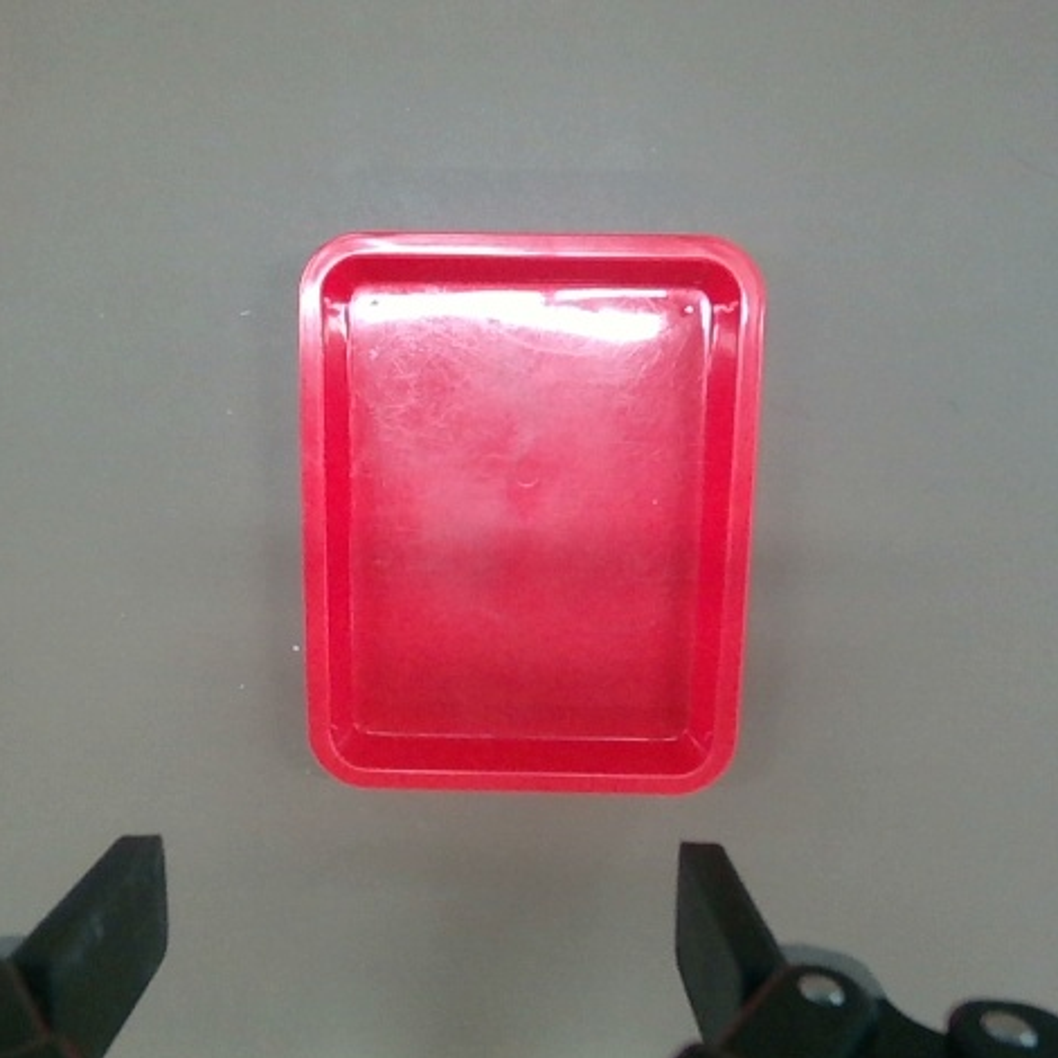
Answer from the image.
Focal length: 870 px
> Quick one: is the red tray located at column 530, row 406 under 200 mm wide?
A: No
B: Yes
A
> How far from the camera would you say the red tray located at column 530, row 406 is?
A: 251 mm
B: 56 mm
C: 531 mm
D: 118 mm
C
